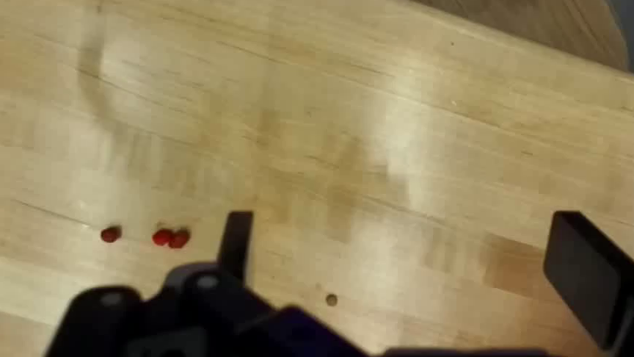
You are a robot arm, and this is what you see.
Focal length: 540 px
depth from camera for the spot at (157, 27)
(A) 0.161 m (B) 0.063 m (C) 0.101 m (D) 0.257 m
D
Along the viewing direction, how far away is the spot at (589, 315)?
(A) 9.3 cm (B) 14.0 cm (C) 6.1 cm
B
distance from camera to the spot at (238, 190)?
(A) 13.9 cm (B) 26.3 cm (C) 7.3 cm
B
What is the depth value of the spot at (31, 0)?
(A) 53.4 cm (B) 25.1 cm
B
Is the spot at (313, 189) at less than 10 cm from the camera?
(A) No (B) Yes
A
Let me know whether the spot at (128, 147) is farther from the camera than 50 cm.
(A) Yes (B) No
B
